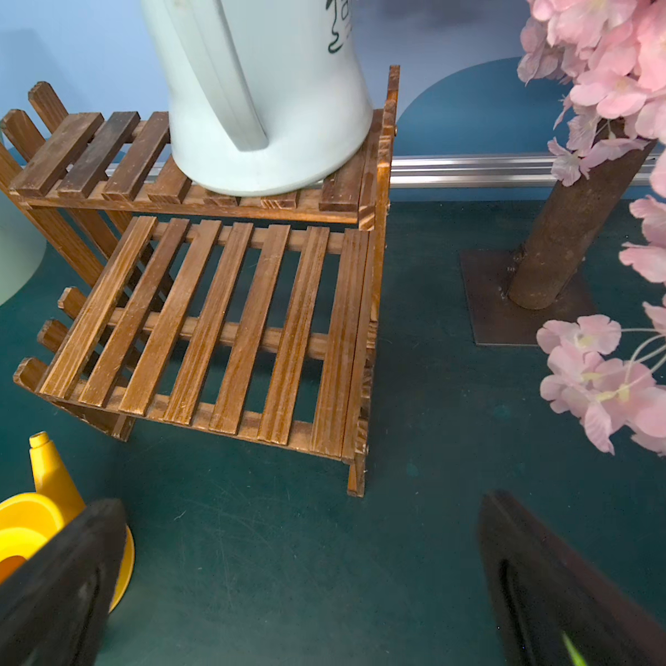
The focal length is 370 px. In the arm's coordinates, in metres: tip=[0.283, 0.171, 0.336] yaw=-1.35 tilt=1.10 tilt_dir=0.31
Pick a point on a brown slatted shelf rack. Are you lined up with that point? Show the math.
Brown slatted shelf rack: pixel (99, 380)
Where the gripper would land if it went straight down: (345, 587)
Gap right in the image ≈ -0.203 m
Gap up in the image ≈ 0.139 m
Image right, in the arm's axes = (cos(yaw), sin(yaw)) = (cos(-1.35), sin(-1.35)) = (0.219, -0.976)
Image up, in the arm's axes = (-sin(yaw), cos(yaw)) = (0.976, 0.219)
Move = gap right × image right + gap up × image up = -0.203 × (0.219, -0.976) + 0.139 × (0.976, 0.219) = (0.091, 0.229) m
New position = tip + move = (0.283, 0.171) + (0.091, 0.229) = (0.374, 0.400) m
Length of the move = √(0.091² + 0.229²) = 0.246 m
Lined up (within 0.02 m)? 0.246 ≥ 0.02, so no
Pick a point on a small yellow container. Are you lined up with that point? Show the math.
Small yellow container: pixel (21, 523)
Where the gripper would land if it went straight down: (345, 587)
Gap right in the image ≈ -0.263 m
Gap up in the image ≈ 0.037 m
Image right, in the arm's axes = (cos(yaw), sin(yaw)) = (cos(-1.35), sin(-1.35)) = (0.219, -0.976)
Image up, in the arm's axes = (-sin(yaw), cos(yaw)) = (0.976, 0.219)
Move = gap right × image right + gap up × image up = -0.263 × (0.219, -0.976) + 0.037 × (0.976, 0.219) = (-0.021, 0.265) m
New position = tip + move = (0.283, 0.171) + (-0.021, 0.265) = (0.262, 0.436) m
Length of the move = √((-0.021)² + 0.265²) = 0.266 m
Lined up (within 0.02 m)? 0.266 ≥ 0.02, so no
